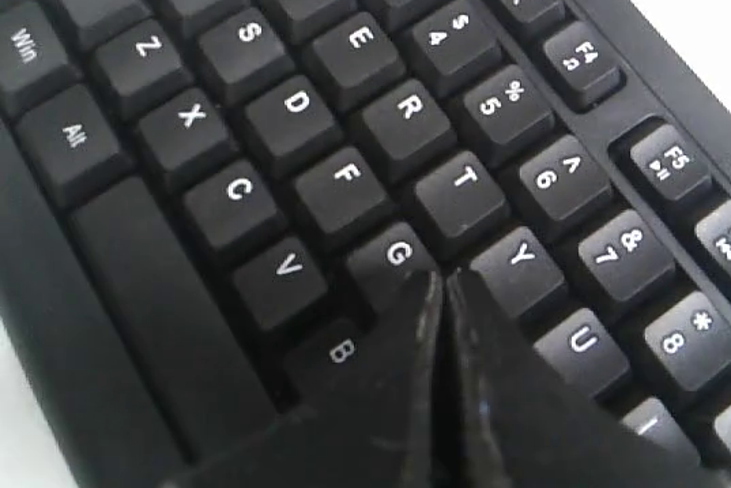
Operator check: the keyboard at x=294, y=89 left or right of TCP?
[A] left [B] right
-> [A] left
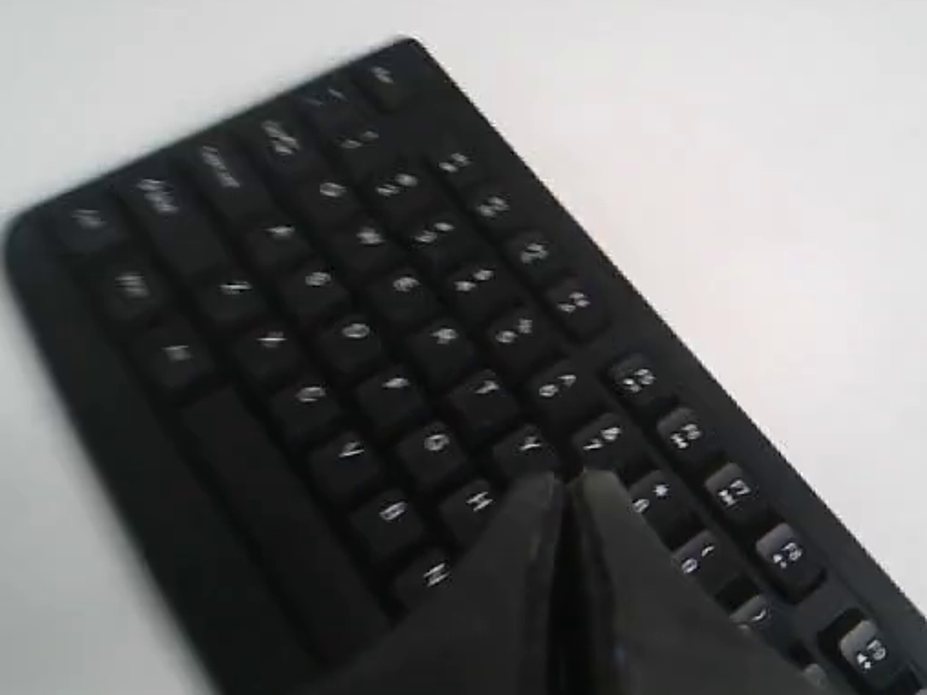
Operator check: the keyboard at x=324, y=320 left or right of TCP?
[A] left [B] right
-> [A] left
